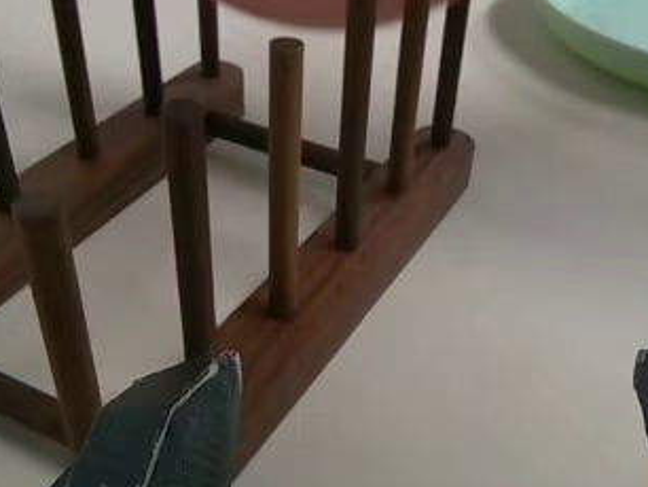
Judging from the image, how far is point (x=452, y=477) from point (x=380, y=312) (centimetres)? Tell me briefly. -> Taking depth into account, point (x=452, y=477) and point (x=380, y=312) are 6.5 cm apart.
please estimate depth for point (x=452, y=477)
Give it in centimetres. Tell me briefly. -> Point (x=452, y=477) sits 20.7 cm from the camera.
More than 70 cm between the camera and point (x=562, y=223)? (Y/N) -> N
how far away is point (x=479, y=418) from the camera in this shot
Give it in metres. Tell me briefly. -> The camera is separated from point (x=479, y=418) by 0.224 m.
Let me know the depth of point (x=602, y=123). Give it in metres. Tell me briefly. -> Along the camera's viewing axis, point (x=602, y=123) is 0.362 m out.
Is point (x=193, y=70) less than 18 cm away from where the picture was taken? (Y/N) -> N
